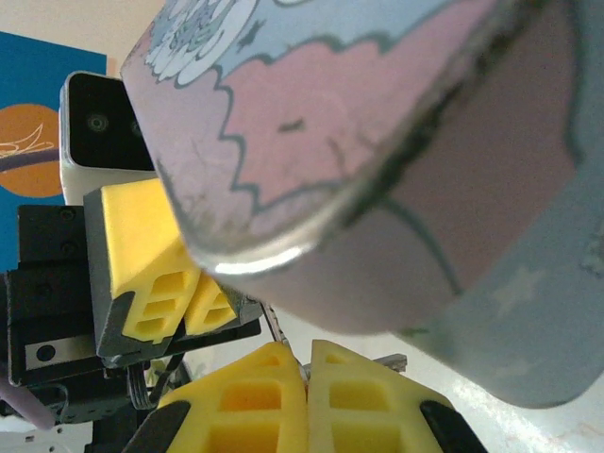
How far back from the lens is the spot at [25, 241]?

About 14.2 cm

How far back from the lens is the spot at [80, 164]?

About 16.0 cm

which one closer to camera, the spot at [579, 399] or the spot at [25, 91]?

The spot at [579, 399]

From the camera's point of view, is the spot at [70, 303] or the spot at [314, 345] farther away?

The spot at [70, 303]

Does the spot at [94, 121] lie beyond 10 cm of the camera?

Yep

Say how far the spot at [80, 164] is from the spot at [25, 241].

About 3.9 cm

